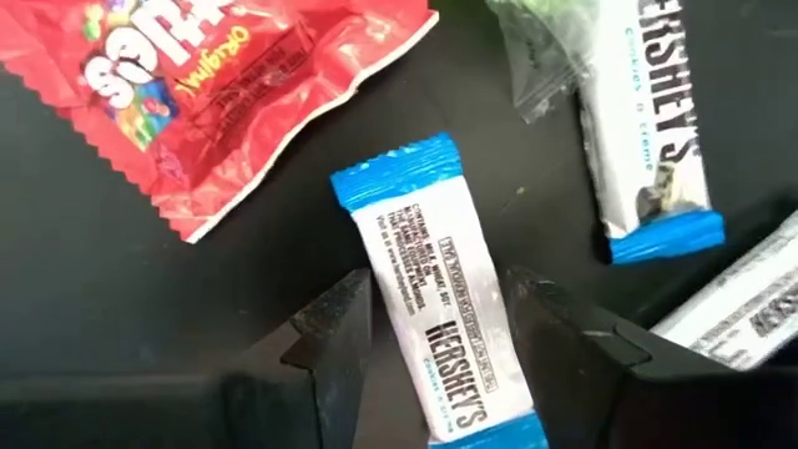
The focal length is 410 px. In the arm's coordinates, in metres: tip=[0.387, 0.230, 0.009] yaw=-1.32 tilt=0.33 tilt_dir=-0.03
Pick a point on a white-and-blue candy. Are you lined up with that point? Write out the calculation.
White-and-blue candy: at (430, 267)
Spot straight below the gripper: (436, 291)
Gap right in the image ≈ -0.002 m
Gap up in the image ≈ 0.007 m
Image right, in the arm's axes = (cos(yaw), sin(yaw)) = (cos(-1.32), sin(-1.32)) = (0.248, -0.969)
Image up, in the arm's axes = (-sin(yaw), cos(yaw)) = (0.969, 0.248)
Move = gap right × image right + gap up × image up = -0.002 × (0.248, -0.969) + 0.007 × (0.969, 0.248) = (0.006, 0.004) m
Target = tip + move = (0.387, 0.230) + (0.006, 0.004) = (0.393, 0.234) m
Distance to move = √(0.006² + 0.004²) = 0.007 m
Lined up (within 0.02 m)? 0.007 < 0.02, so yes
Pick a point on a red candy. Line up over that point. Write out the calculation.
Red candy: at (188, 87)
Spot straight below the gripper: (436, 291)
Gap right in the image ≈ -0.060 m
Gap up in the image ≈ 0.049 m
Image right, in the arm's axes = (cos(yaw), sin(yaw)) = (cos(-1.32), sin(-1.32)) = (0.248, -0.969)
Image up, in the arm's axes = (-sin(yaw), cos(yaw)) = (0.969, 0.248)
Move = gap right × image right + gap up × image up = -0.060 × (0.248, -0.969) + 0.049 × (0.969, 0.248) = (0.033, 0.070) m
Target = tip + move = (0.387, 0.230) + (0.033, 0.070) = (0.420, 0.300) m
Distance to move = √(0.033² + 0.070²) = 0.077 m
Already lined up (within 0.02 m)? 0.077 ≥ 0.02, so no
